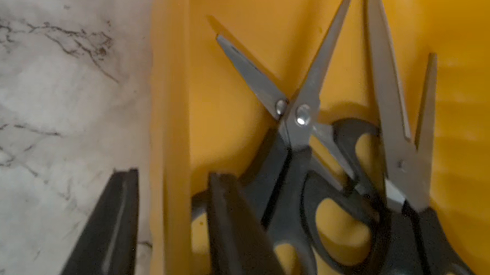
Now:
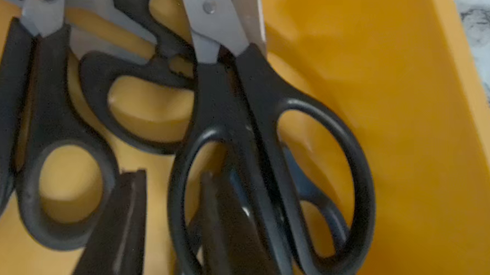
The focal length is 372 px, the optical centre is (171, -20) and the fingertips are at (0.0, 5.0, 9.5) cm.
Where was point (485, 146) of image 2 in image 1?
out of view
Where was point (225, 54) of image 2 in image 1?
[408, 208]
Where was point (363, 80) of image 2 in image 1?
out of view
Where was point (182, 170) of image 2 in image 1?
out of view
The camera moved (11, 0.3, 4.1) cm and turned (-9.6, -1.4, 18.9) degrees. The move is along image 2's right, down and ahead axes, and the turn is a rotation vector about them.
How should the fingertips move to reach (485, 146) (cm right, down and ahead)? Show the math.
Same point in image 1: out of view, so can't triangulate
Depth by eye ≈ 8.8 cm
Right of the camera ≈ 7.4 cm
Down from the camera ≈ 3.7 cm
From the fingertips = (right, down, depth) - fingertips = (7.4, 3.7, 8.8) - (0.0, 5.0, 9.5) = (7.4, -1.3, -0.7) cm
If I closed now, would that point be between the fingertips? no
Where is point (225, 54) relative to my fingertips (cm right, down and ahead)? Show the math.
Same point in image 1: (408, 208)
Lens distortion: small
With the camera's turn undone = (408, 208) rotated by (9.6, 1.4, -18.9) degrees = (453, 51)
Shift in x = 453 - 225 = 228 px
Pixels from centre = 453 - 171 = 282 px
Depth = (focal length · move right - pixels from centre · move ahead) / shift = (372 · 11 - 282 · 4.1) / 228 = (4092 - 1156.2) / 228 = 2935.8 / 228 = 12.9 cm
Right of the camera ≈ 1.9 cm
Down from the camera ≈ 2.4 cm
From the fingertips = (right, down, depth) - fingertips = (1.9, 2.4, 12.9) - (0.0, 5.0, 9.5) = (1.9, -2.6, 3.4) cm
If I closed now, would that point be between the fingertips? no
